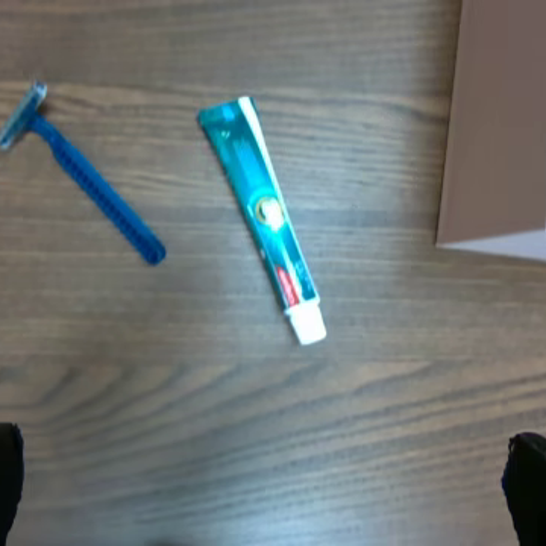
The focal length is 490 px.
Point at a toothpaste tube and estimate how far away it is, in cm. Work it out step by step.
Pixel: (229, 120)
Edge pixels: (223, 105), (304, 343)
Size in the image = √((304 − 223)² + (343 − 105)²) = 251 px
Physical size ≈ 14.4 cm
Distance = focal length × physical size ÷ size in the image = 490 × 14.4 ÷ 251 = 28.1 cm
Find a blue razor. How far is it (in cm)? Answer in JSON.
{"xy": [25, 122], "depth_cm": 26.7}
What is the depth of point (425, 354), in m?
0.299
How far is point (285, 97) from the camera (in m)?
0.293
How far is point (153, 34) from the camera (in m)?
0.285
